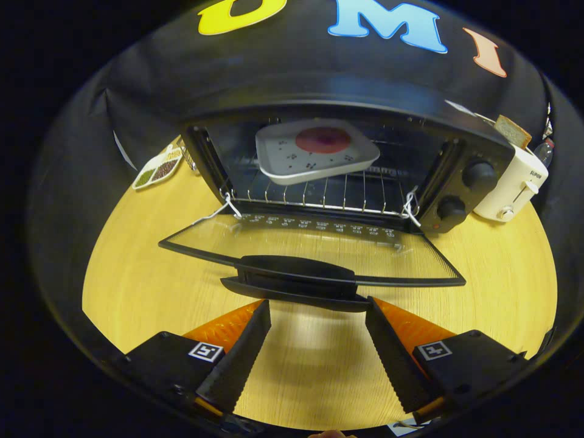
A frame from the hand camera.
Prompt: Could you estimate how far the toaster oven @ x=347, y=158 is from the camera? Report lengths in cm.
Response: 23.9 cm

Prompt: Relative to the camera, is the point at x=393, y=335 farther off than the point at x=281, y=165?
Response: No

Prompt: How far does the camera sit from the white square plate @ x=316, y=151? Report lengths in cm.
Response: 25.6 cm

Prompt: hey which is further back, the point at x=226, y=158 or the point at x=339, y=361
Response: The point at x=226, y=158

Prompt: camera to the point at x=260, y=147 distance pls
Report lengths in cm.
Response: 26.6 cm

